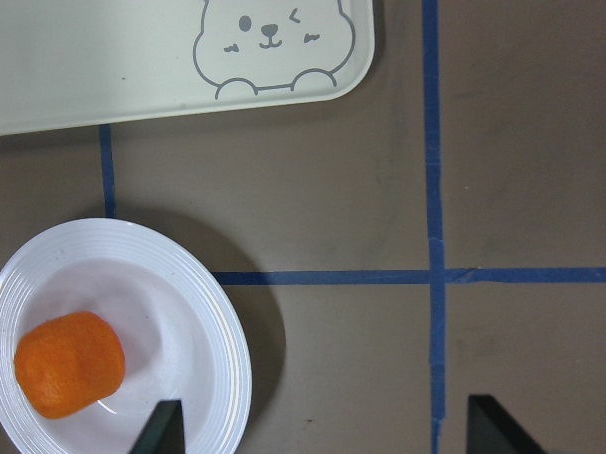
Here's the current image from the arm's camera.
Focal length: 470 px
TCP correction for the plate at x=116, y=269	14 centimetres to the left, then 1 centimetre up
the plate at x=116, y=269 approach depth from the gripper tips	19 centimetres
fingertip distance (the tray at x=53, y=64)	34 centimetres
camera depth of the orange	32 centimetres
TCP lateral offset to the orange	16 centimetres to the left
